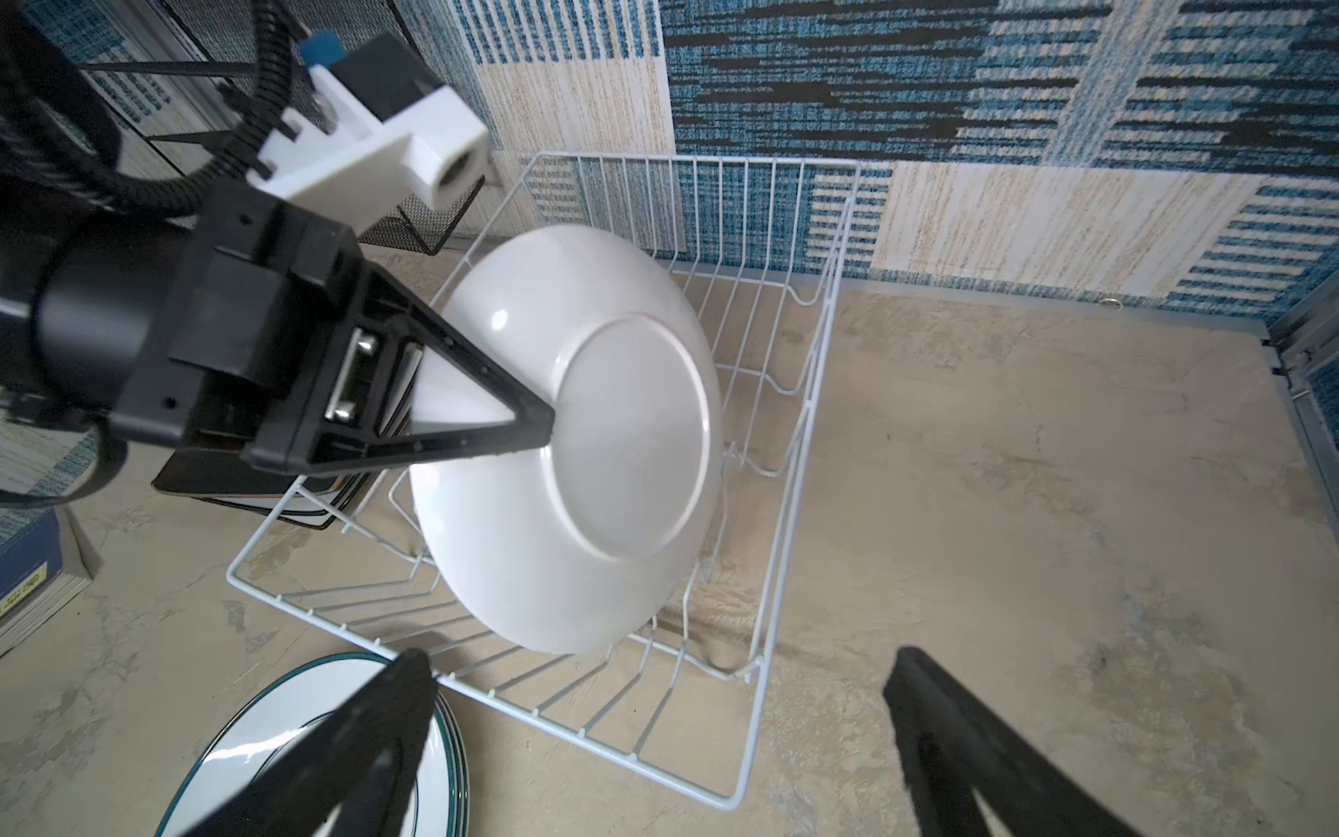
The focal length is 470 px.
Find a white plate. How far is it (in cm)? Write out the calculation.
Pixel: (565, 533)
Endpoints: (530, 648), (614, 235)
Apparent span = √((614 - 530)² + (648 - 235)²) = 421 px
Actual span ≈ 18.6 cm
Depth = focal length · actual span / apparent span = 470 · 18.6 / 421 = 20.8 cm
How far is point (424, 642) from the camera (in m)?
0.370
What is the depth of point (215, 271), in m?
0.113
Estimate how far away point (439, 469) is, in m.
0.174
